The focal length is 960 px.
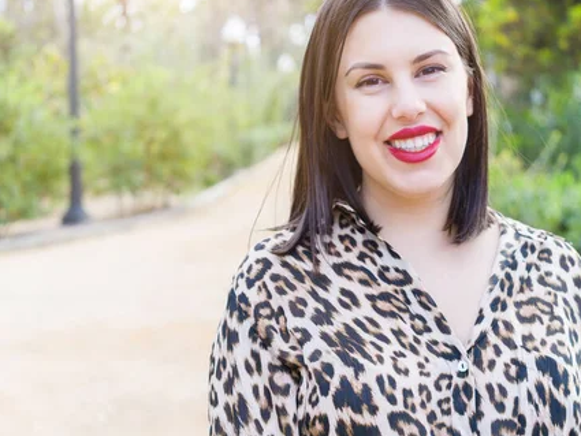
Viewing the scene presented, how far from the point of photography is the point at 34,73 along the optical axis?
17.7 metres

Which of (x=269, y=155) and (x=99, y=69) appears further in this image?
(x=269, y=155)

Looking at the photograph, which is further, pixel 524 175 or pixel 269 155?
pixel 269 155

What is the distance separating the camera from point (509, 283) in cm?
189

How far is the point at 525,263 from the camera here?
193cm

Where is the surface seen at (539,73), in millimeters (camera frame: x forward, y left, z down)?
(11557, -3024, -1762)

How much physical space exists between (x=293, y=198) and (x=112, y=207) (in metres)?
17.5

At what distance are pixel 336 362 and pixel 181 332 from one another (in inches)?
247

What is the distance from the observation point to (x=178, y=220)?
16.6 meters

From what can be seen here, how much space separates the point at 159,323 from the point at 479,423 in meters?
6.69

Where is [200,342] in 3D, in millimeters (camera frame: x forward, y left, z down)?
(7525, 700, 967)

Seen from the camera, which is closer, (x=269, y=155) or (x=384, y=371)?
(x=384, y=371)

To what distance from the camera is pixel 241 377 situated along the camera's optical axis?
1742 mm

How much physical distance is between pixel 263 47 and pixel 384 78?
4078 centimetres

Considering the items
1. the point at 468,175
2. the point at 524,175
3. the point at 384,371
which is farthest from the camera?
the point at 524,175

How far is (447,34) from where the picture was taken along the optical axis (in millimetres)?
1860

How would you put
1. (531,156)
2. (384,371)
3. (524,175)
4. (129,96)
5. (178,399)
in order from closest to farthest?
(384,371) < (178,399) < (524,175) < (531,156) < (129,96)

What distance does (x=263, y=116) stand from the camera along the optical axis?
30.5 meters

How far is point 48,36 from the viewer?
75.4 ft

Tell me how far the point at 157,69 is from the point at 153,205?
2.56m

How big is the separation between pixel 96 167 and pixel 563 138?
8.97m

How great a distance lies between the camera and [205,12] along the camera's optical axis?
1737 inches

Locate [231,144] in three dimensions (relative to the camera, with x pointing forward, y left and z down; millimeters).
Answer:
(24005, 1461, -1839)
